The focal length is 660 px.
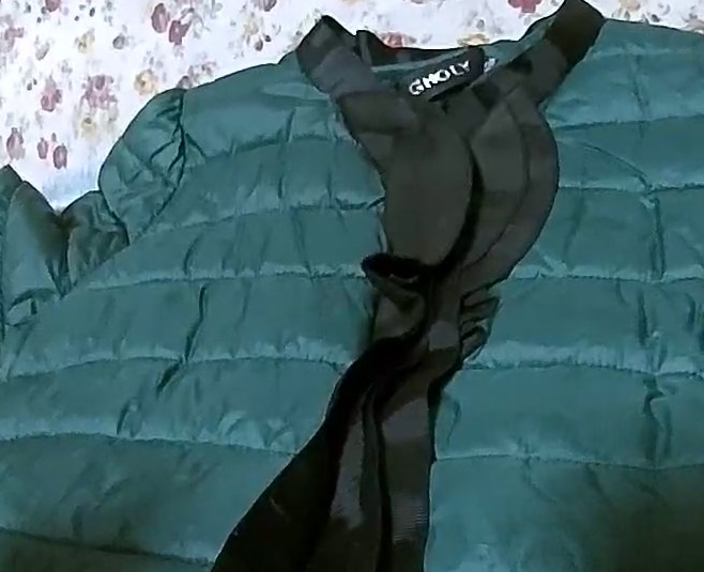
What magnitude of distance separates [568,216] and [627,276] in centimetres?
4.1

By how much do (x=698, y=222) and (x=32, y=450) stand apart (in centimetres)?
30.1

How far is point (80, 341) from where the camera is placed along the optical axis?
31.3cm

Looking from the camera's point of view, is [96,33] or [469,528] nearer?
[469,528]

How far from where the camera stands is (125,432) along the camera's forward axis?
0.824 ft

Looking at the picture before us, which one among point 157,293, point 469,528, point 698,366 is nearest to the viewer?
point 469,528

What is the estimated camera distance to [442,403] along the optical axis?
0.215 meters

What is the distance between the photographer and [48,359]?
0.312 metres

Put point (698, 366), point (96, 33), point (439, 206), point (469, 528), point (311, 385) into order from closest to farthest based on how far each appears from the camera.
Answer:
1. point (469, 528)
2. point (698, 366)
3. point (311, 385)
4. point (439, 206)
5. point (96, 33)

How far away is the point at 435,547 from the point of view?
0.170 m

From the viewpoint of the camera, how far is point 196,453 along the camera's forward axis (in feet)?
0.754

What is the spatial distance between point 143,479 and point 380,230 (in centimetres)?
15.5

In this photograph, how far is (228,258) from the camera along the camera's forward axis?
32.7cm

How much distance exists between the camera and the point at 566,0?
0.357m

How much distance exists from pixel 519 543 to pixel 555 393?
0.061 metres

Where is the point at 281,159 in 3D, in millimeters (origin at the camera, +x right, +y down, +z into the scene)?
(-41, -71, 365)

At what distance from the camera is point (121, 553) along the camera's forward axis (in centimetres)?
20.3

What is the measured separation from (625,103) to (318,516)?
0.252 metres

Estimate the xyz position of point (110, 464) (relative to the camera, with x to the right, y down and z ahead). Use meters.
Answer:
(-0.096, 0.062, 0.238)

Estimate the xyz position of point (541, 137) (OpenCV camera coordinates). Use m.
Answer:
(0.089, -0.076, 0.311)

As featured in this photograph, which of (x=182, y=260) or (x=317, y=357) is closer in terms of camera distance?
(x=317, y=357)

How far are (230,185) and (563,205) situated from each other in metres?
0.186

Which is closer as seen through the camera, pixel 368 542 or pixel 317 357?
pixel 368 542
